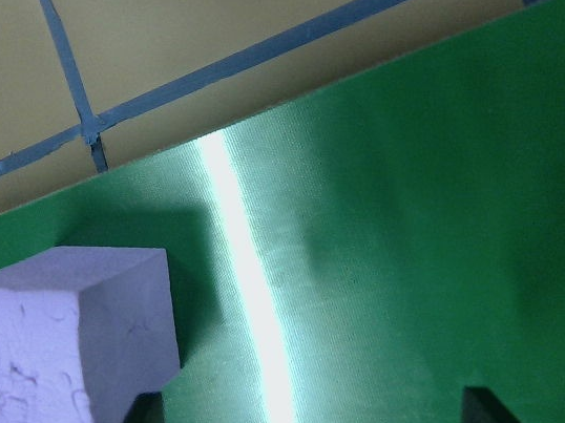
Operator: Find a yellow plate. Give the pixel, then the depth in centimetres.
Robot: no yellow plate in view
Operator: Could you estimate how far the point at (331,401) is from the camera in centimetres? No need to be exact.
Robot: 20
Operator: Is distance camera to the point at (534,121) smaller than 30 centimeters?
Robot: yep
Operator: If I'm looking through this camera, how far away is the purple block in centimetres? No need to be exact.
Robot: 17
